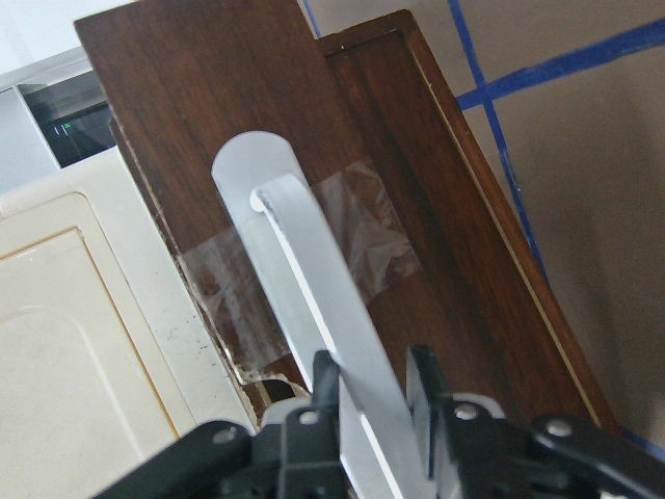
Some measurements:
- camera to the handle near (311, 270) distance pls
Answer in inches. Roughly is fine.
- 6 in.
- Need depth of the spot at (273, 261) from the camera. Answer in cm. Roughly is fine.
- 16 cm.
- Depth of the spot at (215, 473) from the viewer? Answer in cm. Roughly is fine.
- 9 cm.
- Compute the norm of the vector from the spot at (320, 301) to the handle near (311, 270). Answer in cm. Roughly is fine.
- 1 cm.
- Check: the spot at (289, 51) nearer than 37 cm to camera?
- Yep.
